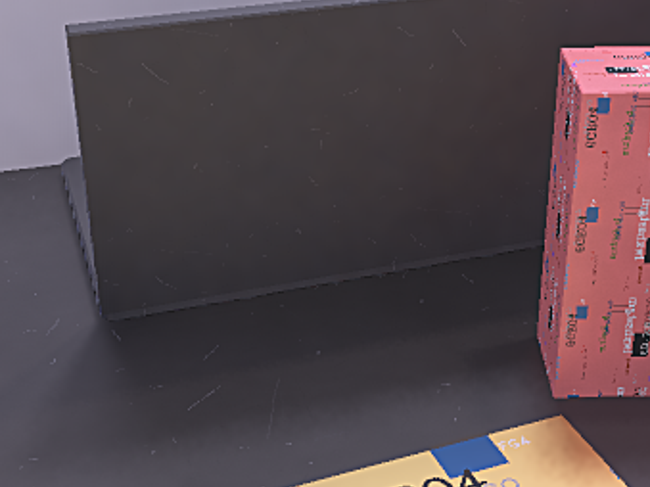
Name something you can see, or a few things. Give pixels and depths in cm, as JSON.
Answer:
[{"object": "laptop", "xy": [334, 131], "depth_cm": 63.7}]

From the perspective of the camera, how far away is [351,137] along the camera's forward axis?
64.4 centimetres

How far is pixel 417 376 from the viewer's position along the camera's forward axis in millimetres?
644

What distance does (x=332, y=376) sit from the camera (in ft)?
2.12

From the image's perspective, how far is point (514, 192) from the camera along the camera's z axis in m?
0.72

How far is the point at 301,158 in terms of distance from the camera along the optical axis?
64.5cm

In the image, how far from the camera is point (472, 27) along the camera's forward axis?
0.61 meters

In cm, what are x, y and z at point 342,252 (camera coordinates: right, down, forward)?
(1.1, 0.5, 71.7)

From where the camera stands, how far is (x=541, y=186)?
725mm

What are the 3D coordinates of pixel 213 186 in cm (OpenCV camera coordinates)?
(-6.0, -3.1, 64.3)

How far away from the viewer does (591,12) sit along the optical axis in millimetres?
624
